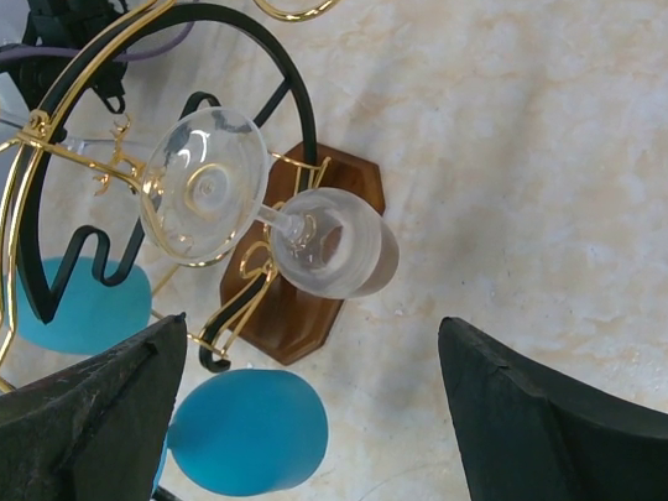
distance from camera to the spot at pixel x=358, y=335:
0.45 m.
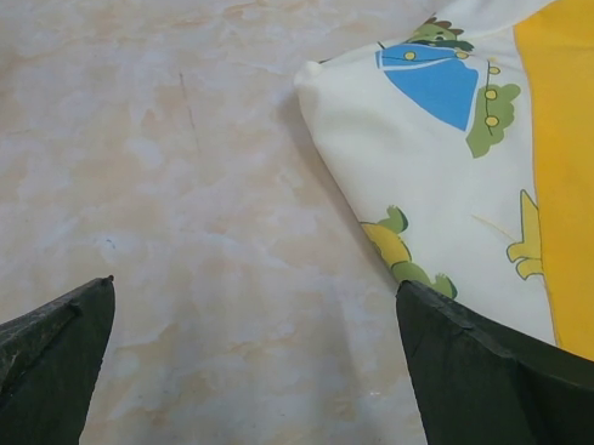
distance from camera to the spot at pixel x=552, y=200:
0.20 m.
